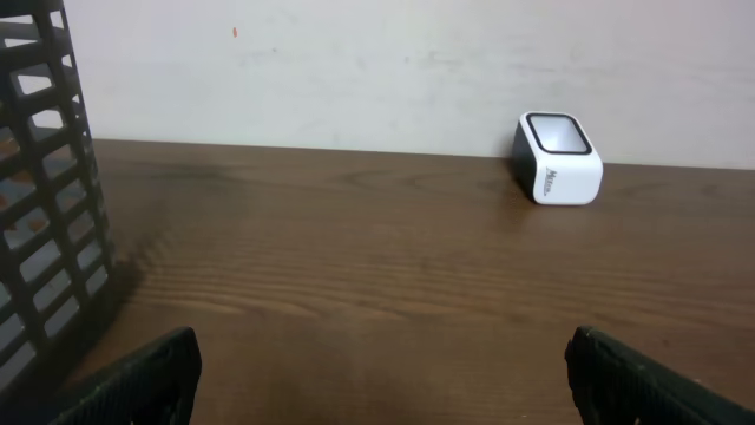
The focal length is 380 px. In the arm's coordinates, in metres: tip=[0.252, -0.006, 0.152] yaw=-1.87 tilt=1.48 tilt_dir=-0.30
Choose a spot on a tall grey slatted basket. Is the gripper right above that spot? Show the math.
Tall grey slatted basket: pixel (56, 247)
Where the gripper would land: below the image
Offset right in the image ≈ -0.214 m
Offset up in the image ≈ 0.140 m
Image right, in the arm's axes = (cos(yaw), sin(yaw)) = (cos(-1.87), sin(-1.87)) = (-0.295, -0.956)
Image up, in the arm's axes = (-sin(yaw), cos(yaw)) = (0.956, -0.295)
Move = offset right · image right + offset up · image up = -0.214 · (-0.295, -0.956) + 0.140 · (0.956, -0.295) = (0.197, 0.163) m
New position = tip + move = (0.252, -0.006) + (0.197, 0.163) = (0.449, 0.157) m
Distance to move = √(0.197² + 0.163²) = 0.256 m
Lined up (within 0.02 m)? 0.256 ≥ 0.02, so no
